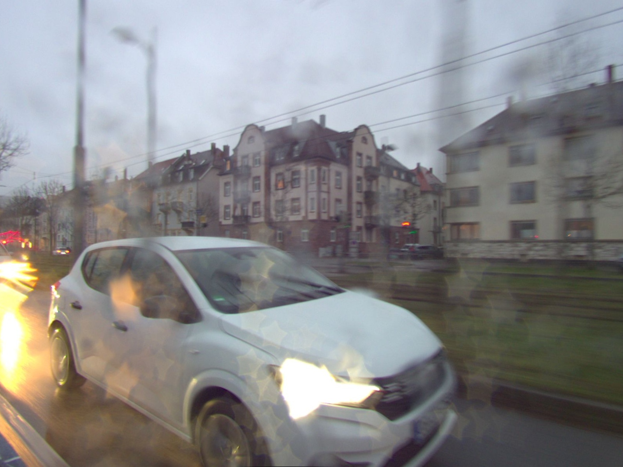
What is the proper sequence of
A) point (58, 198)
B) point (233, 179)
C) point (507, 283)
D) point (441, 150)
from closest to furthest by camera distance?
1. point (507, 283)
2. point (441, 150)
3. point (58, 198)
4. point (233, 179)

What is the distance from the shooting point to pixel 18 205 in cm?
5405

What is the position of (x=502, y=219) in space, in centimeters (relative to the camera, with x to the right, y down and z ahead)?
(1631, -119, 3434)

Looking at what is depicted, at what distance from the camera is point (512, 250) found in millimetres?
33815

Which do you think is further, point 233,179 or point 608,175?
point 233,179

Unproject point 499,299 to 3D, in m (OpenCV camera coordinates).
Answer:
(4.40, 1.50, 9.44)

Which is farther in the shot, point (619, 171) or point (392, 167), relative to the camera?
point (392, 167)

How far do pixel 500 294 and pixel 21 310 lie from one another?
1126 cm

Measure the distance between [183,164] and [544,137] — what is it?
189 feet

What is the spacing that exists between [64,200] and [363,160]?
128ft

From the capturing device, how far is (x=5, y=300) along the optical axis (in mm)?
9404

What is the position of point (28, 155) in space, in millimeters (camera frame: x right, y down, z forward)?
(-16861, -4510, 22149)

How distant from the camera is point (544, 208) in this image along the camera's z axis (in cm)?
3248

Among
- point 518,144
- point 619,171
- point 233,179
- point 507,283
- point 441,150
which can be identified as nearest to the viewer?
point 507,283

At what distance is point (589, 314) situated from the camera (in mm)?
7347

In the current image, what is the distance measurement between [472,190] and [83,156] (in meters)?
32.3

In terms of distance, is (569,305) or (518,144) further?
(518,144)

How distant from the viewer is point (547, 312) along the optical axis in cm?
765

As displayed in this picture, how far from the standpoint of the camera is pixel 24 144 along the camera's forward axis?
890 inches

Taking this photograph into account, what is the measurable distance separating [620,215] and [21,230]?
226ft

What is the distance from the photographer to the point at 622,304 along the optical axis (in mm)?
8838

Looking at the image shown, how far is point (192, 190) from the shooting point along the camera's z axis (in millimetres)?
62912

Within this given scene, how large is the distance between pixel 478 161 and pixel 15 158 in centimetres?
3524
